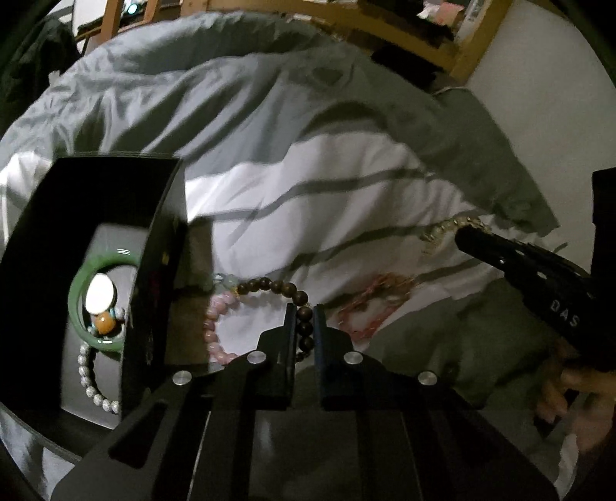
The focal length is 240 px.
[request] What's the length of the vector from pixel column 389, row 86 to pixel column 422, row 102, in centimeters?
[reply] 7.8cm
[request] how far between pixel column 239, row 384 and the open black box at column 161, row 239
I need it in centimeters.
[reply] 8.9cm
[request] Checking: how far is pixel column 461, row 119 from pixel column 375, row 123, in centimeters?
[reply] 41.0cm
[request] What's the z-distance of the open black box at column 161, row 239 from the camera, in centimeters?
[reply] 11.2cm
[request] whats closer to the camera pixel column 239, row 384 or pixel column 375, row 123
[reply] Pixel column 239, row 384
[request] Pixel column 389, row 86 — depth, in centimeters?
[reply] 33.8cm
